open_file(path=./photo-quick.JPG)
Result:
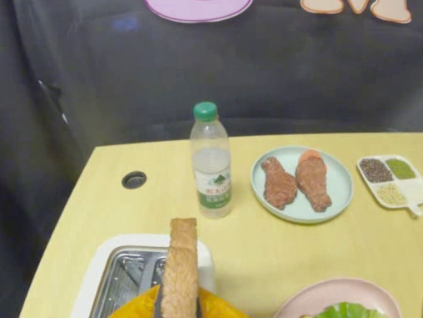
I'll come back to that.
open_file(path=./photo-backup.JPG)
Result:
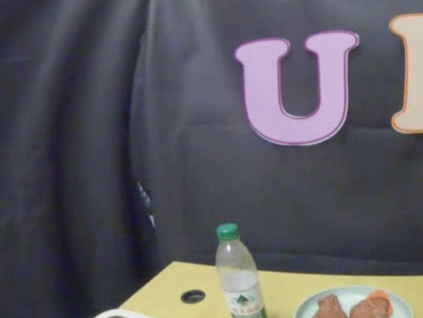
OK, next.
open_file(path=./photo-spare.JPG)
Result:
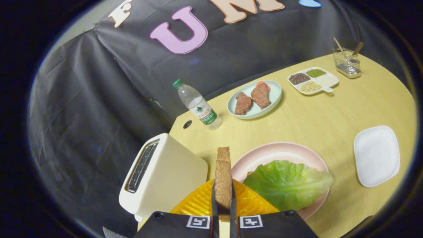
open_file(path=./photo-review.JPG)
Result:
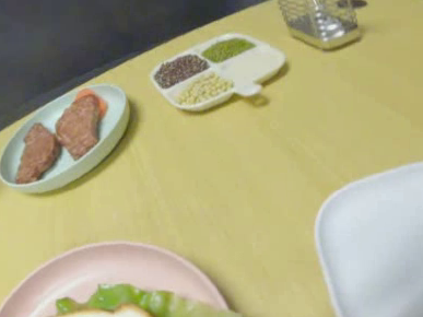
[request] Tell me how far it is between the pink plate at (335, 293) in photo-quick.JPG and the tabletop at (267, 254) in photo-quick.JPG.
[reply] Around 13.8 cm
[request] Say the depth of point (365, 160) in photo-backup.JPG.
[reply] Around 72.4 cm
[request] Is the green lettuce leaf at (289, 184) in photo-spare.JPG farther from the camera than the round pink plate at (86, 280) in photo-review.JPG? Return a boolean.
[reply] False
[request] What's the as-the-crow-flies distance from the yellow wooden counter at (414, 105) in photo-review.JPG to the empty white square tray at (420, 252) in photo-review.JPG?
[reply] Around 19.1 cm
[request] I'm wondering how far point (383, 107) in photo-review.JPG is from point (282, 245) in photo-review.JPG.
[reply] Around 19.9 cm
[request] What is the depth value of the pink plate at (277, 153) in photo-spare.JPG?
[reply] Around 25.1 cm
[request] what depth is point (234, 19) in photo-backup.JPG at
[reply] Around 86.7 cm
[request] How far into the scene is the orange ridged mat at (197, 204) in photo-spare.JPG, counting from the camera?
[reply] Around 8.5 cm
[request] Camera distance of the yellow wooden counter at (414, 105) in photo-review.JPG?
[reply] Around 32.3 cm
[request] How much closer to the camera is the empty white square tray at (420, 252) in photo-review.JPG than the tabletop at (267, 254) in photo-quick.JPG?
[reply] 22.0 cm
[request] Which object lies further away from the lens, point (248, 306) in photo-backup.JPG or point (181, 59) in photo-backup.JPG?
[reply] Point (181, 59) in photo-backup.JPG
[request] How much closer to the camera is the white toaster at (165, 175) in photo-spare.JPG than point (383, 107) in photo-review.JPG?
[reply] 10.3 cm
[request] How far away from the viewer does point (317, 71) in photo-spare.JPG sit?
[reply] Around 35.5 cm
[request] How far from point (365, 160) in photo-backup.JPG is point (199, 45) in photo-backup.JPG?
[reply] Around 60.5 cm
